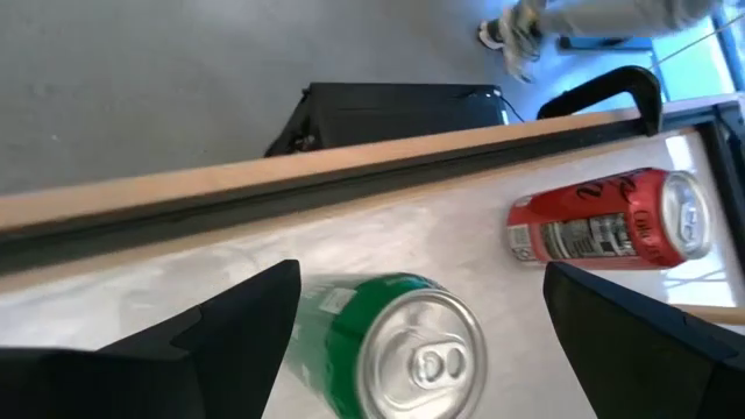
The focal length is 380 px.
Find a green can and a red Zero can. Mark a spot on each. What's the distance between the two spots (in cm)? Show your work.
Green can: pixel (387, 349), depth: about 12.7 cm
Red Zero can: pixel (626, 220), depth: about 22.5 cm
Gap in the image plane: about 15.3 cm
Depth gap = 22.5 - 12.7 = 9.8 cm
Total distance = sqrt(gap in the image plane^2 + depth gap^2) = sqrt(15.3^2 + 9.8^2) = 18.2 cm
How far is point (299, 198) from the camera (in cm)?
23.9
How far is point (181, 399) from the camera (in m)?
0.057
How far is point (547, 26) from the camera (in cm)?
132.0
